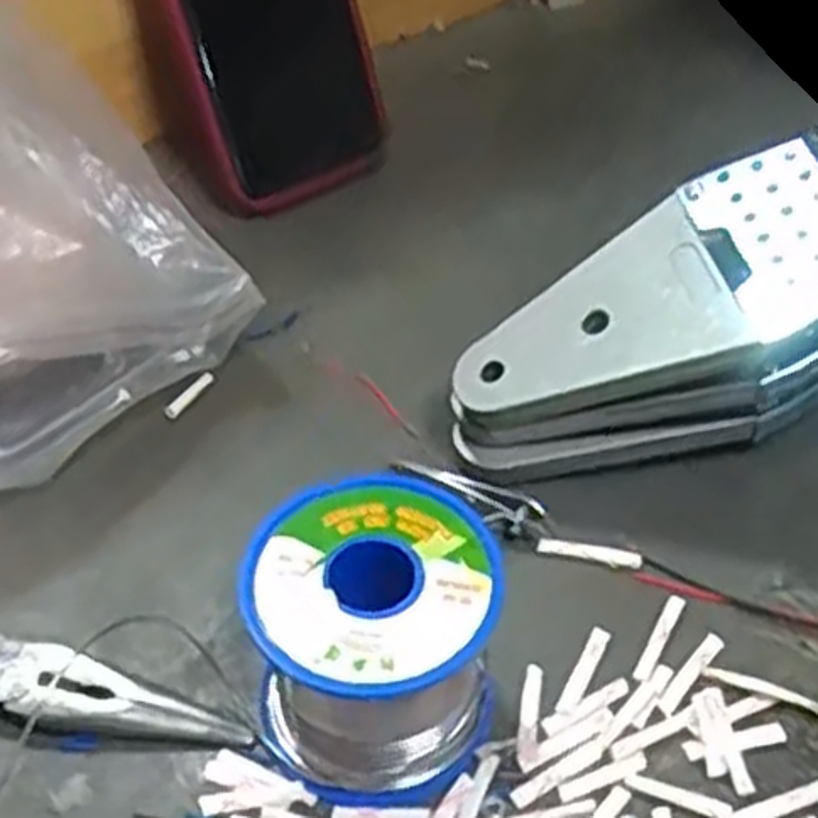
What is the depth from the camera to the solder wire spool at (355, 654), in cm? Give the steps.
Opposite edges: (376, 471), (374, 798)
Real size across the view ≈ 8.8 cm
Apparent size = √((376 - 374)² + (798 - 471)²) = 327 px
Focal length ≈ 1160 px
Depth = focal length · real size / apparent size = 1160 · 8.8 / 327 = 31.2 cm
